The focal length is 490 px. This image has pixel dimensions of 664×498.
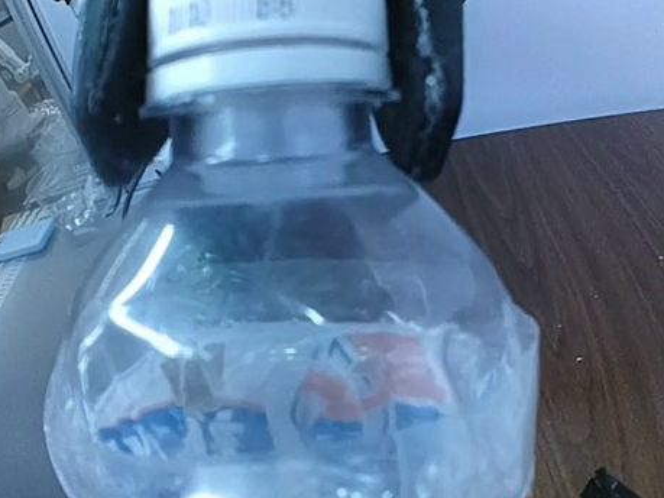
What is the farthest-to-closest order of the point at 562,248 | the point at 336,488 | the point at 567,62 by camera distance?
the point at 567,62
the point at 562,248
the point at 336,488

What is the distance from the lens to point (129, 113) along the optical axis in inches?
1.91

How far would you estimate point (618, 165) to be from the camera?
1.705 ft

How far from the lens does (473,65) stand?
0.609 m

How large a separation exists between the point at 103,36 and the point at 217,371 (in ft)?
0.115

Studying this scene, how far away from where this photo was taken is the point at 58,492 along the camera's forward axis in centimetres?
39.0

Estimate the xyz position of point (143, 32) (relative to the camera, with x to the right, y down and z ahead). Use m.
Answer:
(-0.021, -0.023, 0.047)

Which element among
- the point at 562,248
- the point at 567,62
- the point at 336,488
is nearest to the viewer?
the point at 336,488

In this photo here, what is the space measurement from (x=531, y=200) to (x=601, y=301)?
15.8 cm

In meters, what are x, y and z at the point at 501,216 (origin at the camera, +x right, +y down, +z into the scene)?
(0.183, -0.036, 0.510)

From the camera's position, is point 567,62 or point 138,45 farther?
point 567,62

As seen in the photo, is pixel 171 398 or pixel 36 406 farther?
pixel 36 406

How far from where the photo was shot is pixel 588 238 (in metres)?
0.455

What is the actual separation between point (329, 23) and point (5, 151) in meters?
1.422

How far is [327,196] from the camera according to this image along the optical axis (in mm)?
48

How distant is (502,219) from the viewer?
1.657ft

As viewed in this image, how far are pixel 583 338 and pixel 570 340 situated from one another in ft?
0.040

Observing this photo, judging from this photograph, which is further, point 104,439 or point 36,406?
point 36,406

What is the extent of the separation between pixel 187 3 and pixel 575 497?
14.38 inches

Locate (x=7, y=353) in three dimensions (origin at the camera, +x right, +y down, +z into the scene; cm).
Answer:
(-44.1, 13.9, 55.7)

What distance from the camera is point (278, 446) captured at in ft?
0.131

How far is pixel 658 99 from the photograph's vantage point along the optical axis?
62.4 centimetres

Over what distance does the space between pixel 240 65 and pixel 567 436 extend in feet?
1.209
